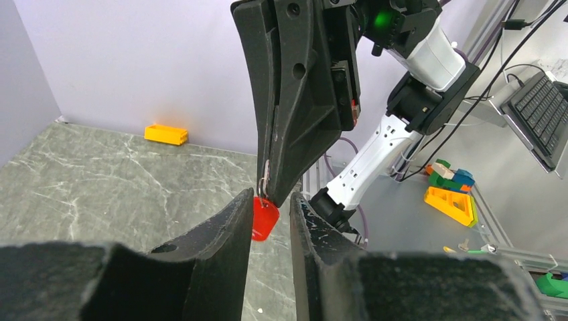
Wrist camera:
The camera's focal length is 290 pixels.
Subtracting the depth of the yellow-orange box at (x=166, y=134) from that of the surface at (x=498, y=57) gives -17 centimeters.
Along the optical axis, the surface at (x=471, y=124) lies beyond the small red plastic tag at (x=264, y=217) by 79 centimeters.
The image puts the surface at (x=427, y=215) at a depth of 80 centimeters.
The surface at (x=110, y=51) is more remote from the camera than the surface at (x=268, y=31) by 53 centimeters.
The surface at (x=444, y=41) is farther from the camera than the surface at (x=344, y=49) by 18 centimeters.
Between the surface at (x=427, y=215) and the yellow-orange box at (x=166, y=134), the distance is 76 centimeters.
